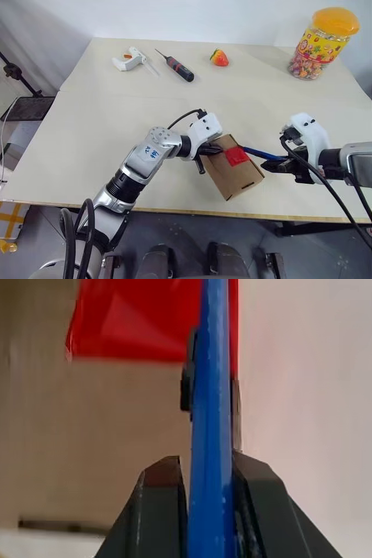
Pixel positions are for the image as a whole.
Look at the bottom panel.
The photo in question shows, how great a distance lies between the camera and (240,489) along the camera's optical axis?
0.075 m

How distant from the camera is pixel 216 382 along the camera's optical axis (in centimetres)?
9.1

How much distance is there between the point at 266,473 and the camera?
0.254 feet

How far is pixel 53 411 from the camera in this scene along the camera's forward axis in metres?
0.144

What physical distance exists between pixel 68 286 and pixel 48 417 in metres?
0.046

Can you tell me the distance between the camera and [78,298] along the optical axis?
0.486ft

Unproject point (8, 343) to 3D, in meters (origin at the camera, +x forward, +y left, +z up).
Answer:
(0.148, 0.061, 0.026)

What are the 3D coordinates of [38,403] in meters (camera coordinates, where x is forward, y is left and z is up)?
(0.145, 0.049, 0.005)

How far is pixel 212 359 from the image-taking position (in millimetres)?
95

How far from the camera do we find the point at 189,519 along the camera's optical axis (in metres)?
0.070

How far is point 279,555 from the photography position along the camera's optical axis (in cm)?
6.2

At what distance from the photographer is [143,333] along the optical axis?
0.481 ft

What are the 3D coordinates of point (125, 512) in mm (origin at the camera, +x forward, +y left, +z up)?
(72, 10, -16)

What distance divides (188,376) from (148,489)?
0.035 m

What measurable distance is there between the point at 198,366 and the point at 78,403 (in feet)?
0.201

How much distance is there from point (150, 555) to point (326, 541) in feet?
0.089

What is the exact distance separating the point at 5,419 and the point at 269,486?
0.336ft
